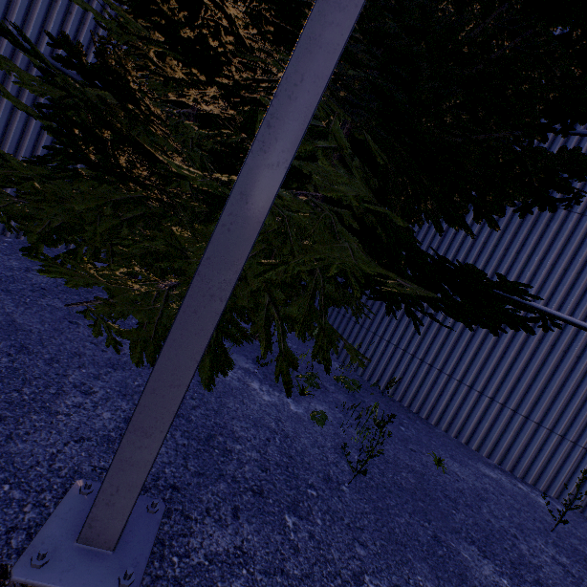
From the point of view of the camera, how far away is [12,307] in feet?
10.6

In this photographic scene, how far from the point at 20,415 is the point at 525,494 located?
6.41 meters

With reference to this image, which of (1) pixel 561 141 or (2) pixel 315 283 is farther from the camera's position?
(1) pixel 561 141

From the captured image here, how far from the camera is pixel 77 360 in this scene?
114 inches

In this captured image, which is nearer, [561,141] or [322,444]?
[322,444]

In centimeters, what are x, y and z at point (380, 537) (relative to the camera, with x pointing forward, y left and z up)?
(252, -71, -199)

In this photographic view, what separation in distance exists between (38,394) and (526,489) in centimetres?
669

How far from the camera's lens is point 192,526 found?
1900 mm

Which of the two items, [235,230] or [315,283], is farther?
[315,283]

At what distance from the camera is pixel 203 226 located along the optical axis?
4.52 meters

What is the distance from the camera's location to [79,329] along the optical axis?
342 cm

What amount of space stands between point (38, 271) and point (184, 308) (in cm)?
177

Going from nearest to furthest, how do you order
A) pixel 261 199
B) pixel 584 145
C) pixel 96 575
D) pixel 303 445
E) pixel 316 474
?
pixel 261 199, pixel 96 575, pixel 316 474, pixel 303 445, pixel 584 145

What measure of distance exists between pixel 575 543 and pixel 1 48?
10093 millimetres

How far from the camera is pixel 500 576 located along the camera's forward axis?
2.72 m

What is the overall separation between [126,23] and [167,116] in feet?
4.40

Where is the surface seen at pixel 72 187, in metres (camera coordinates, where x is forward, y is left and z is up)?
(4.28, 3.10, 1.49)

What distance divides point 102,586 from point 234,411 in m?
1.91

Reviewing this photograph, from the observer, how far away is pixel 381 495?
10.0ft

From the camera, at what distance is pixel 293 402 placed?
161 inches

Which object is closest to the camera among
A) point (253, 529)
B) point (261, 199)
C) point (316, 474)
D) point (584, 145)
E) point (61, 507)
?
point (261, 199)

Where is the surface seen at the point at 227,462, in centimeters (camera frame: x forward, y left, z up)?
(253, 54, -138)

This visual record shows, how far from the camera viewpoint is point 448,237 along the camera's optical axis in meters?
6.25
